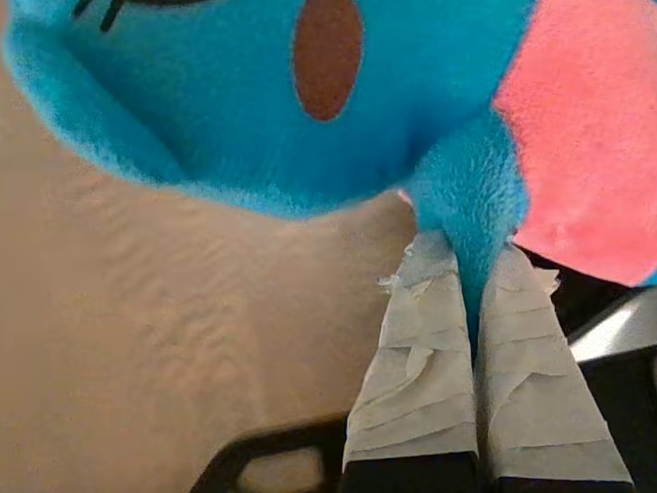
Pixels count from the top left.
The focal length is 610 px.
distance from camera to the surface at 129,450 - 812 mm
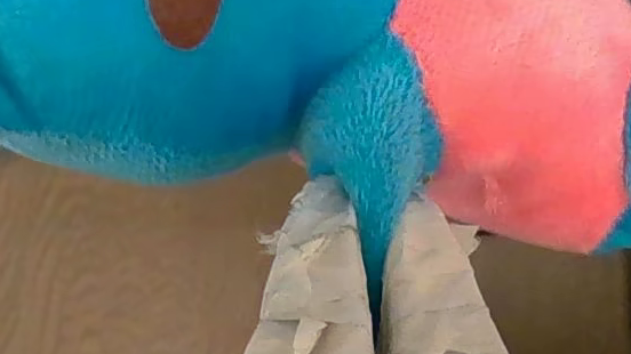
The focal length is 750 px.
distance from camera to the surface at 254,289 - 756 mm
